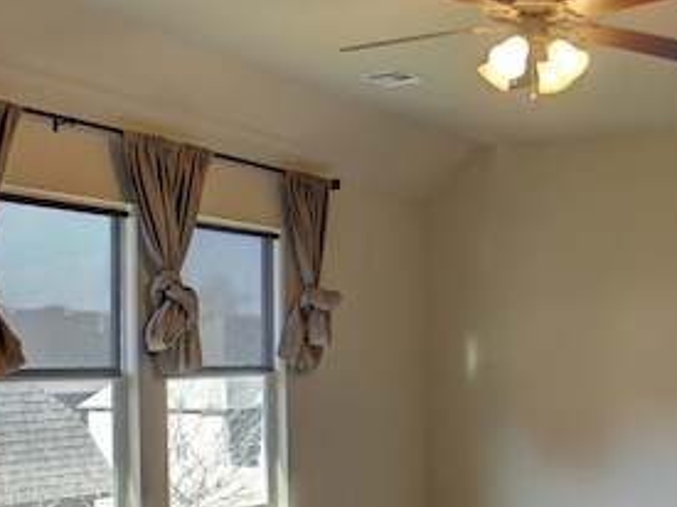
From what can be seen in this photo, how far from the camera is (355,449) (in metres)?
6.32

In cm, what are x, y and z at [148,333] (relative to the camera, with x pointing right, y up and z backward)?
(-85, -37, -502)

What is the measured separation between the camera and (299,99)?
552cm

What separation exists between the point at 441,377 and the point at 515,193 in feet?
4.26

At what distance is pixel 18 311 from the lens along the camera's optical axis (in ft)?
15.1

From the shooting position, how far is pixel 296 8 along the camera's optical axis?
14.1 ft

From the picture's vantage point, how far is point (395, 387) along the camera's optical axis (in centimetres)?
668

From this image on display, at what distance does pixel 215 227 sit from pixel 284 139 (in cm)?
59

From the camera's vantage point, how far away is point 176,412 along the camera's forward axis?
5.29 m

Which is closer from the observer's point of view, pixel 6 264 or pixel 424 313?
pixel 6 264

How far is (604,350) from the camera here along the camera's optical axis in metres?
6.30

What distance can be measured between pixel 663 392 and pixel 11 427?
142 inches

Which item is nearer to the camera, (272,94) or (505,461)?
(272,94)

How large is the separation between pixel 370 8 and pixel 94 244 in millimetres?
1653

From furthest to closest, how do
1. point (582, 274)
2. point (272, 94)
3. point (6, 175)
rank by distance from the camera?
point (582, 274), point (272, 94), point (6, 175)

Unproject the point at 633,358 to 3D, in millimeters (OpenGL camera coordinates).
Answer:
(1777, -622, -6193)

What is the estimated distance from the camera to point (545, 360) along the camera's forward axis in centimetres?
652

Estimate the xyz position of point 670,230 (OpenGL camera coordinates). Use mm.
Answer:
(1975, 153, -6139)

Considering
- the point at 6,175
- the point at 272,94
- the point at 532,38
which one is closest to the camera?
the point at 532,38

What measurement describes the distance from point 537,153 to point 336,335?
1739 mm

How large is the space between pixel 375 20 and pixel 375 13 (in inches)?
3.7

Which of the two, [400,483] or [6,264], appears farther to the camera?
[400,483]

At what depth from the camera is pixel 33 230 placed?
468 cm
